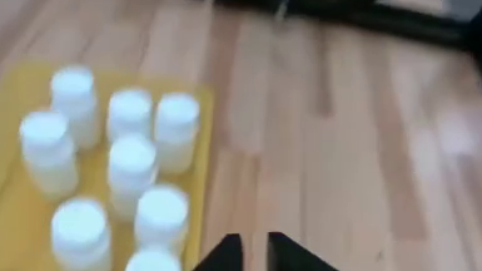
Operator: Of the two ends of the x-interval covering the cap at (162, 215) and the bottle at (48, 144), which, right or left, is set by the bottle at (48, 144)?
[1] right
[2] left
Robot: [2] left
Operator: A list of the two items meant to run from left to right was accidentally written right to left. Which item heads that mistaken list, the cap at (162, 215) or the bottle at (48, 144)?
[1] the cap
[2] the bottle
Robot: [1] the cap
